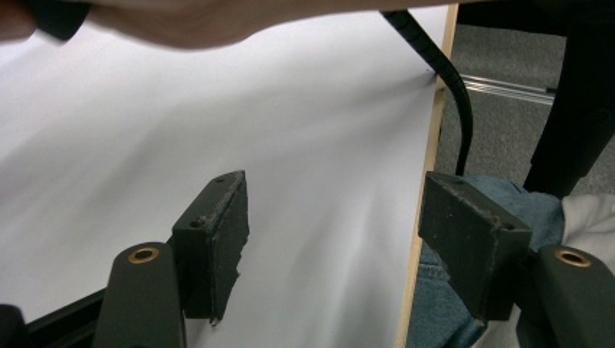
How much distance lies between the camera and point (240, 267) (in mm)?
137

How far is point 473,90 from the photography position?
1.170m

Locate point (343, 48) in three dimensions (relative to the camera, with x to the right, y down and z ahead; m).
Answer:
(0.027, -0.095, 0.238)

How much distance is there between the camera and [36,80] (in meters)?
0.223

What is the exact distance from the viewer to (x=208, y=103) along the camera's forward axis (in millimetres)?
203

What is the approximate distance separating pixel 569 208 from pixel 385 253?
20.0 centimetres

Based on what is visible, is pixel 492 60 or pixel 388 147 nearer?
pixel 388 147

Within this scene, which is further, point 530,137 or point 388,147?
point 530,137

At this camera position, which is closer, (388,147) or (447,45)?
(388,147)

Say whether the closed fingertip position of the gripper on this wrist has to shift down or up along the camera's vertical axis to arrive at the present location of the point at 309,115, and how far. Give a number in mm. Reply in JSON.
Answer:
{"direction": "up", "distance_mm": 44}

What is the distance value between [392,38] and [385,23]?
0.077 feet

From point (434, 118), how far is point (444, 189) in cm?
12.1

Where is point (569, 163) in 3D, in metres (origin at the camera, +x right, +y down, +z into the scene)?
(0.318, -0.014, 0.380)

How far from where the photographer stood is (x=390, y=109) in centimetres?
19.6

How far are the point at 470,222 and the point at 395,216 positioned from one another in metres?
0.074

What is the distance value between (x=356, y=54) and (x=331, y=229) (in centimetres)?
14.5

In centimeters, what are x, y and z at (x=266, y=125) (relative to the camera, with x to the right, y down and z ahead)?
(-2.5, -2.9, 19.0)

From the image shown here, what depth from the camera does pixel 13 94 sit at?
8.40 inches

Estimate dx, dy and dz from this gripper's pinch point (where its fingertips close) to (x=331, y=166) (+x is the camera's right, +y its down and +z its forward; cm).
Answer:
(0.3, -1.2, 5.7)

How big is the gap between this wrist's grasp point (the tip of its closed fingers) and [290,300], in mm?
50

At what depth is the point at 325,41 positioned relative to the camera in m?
0.244

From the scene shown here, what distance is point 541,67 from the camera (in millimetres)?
1244

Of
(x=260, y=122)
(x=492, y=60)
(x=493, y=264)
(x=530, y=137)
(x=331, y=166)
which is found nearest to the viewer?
(x=493, y=264)

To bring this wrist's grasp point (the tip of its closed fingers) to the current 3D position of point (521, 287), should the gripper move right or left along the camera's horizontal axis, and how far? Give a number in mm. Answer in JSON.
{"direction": "right", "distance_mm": 38}

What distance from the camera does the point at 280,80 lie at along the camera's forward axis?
21.6 centimetres

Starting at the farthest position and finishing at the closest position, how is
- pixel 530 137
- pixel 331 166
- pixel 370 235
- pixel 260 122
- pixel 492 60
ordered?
pixel 492 60
pixel 530 137
pixel 260 122
pixel 331 166
pixel 370 235

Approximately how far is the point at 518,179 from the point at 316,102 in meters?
0.959
